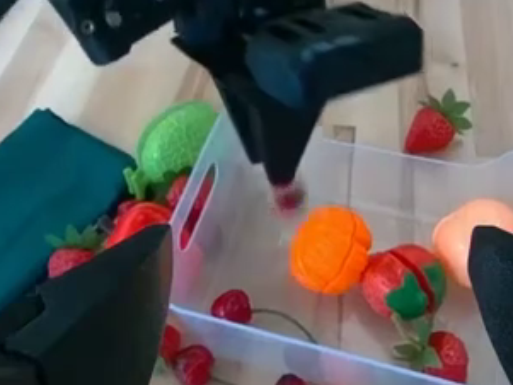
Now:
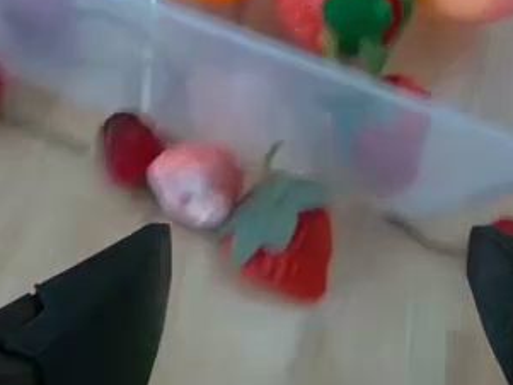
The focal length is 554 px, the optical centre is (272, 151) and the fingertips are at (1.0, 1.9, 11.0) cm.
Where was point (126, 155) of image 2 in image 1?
out of view
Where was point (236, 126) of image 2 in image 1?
[351, 382]
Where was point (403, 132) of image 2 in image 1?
[452, 376]
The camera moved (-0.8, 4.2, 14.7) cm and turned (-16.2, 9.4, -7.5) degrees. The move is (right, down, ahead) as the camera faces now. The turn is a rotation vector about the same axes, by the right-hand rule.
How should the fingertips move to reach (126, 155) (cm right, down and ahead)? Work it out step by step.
Same point in image 1: out of view, so can't triangulate
Estimated depth ≈ 16.8 cm
Right of the camera = (x - centre x) * depth / focal length = (126 - 272) * 16.8 / 554 = -4.4 cm
Down from the camera = (y - centre y) * depth / focal length = (155 - 151) * 16.8 / 554 = 0.1 cm
Offset = (right, down, depth) - fingertips = (-4.4, 0.1, 16.8) - (1.0, 1.9, 11.0) = (-5.4, -1.8, 5.8) cm
Would closing now pinch that exact spot? no
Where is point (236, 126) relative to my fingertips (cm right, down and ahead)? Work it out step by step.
Same point in image 1: (351, 382)
Lens distortion: small
Without the rotation = (351, 382) rotated by (16.2, -9.4, 7.5) degrees = (238, 215)
Disparity in y = 215 - 126 = 89 px
Pixels from centre = 215 - 151 = 64 px
Depth = (focal length * move down - pixels from centre * move ahead) / disparity = (554 * 4.2 - 64 * 14.7) / 89 = (2326.8 - 940.8) / 89 = 1386 / 89 = 15.6 cm
Right of the camera = (x - centre x) * depth / focal length = (236 - 272) * 15.6 / 554 = -1.0 cm
Down from the camera = (y - centre y) * depth / focal length = (126 - 151) * 15.6 / 554 = -0.7 cm
Offset = (right, down, depth) - fingertips = (-1.0, -0.7, 15.6) - (1.0, 1.9, 11.0) = (-2.0, -2.6, 4.6) cm
Would closing now pinch that exact spot? no
